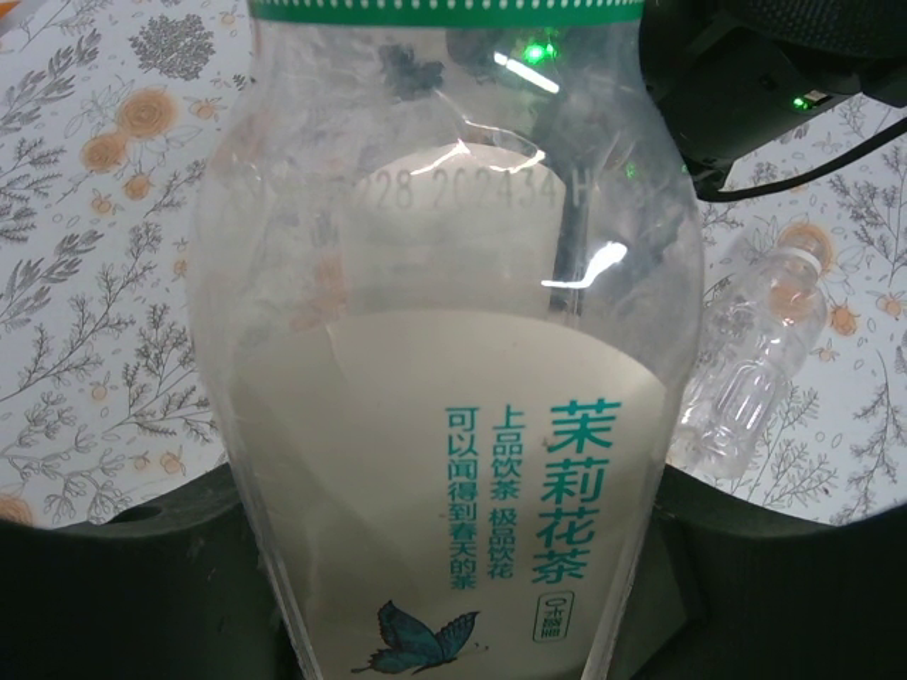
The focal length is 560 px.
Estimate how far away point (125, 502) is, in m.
0.34
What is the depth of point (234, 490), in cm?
8.7
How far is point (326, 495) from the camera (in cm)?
6.7
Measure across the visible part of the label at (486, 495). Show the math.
True span ≈ 5.0 cm
Opposite edges: (261, 495), (638, 495)
Span in the image = 638 − 261 = 377 px
